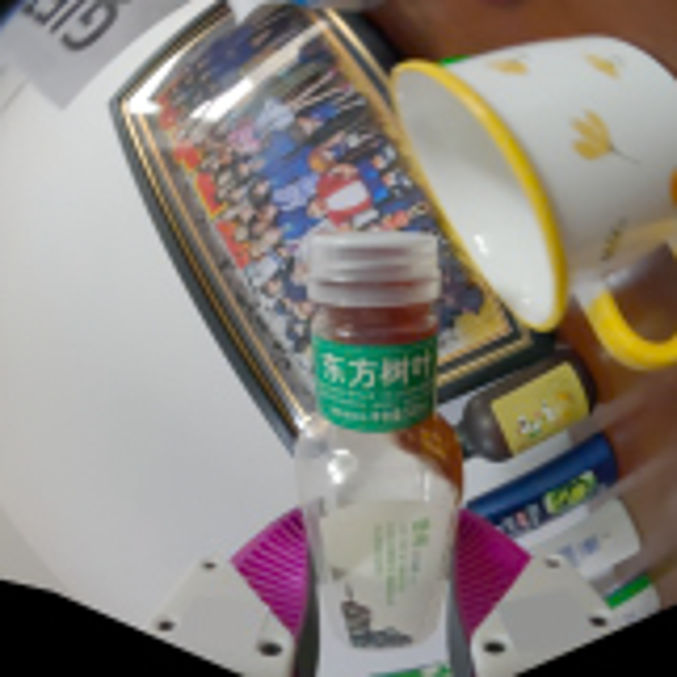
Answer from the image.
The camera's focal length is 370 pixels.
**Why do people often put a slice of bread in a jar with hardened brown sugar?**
Moisture from the bread softens the sugar again.

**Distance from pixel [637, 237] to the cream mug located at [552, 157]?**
~3.7 centimetres

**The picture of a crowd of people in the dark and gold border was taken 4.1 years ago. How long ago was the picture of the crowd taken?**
It was taken 4.1 years ago.

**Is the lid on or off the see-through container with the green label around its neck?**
The lid is on.

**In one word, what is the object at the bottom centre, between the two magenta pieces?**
Bottle

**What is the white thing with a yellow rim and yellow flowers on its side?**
A mug

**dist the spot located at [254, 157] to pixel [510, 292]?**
~34.0 centimetres

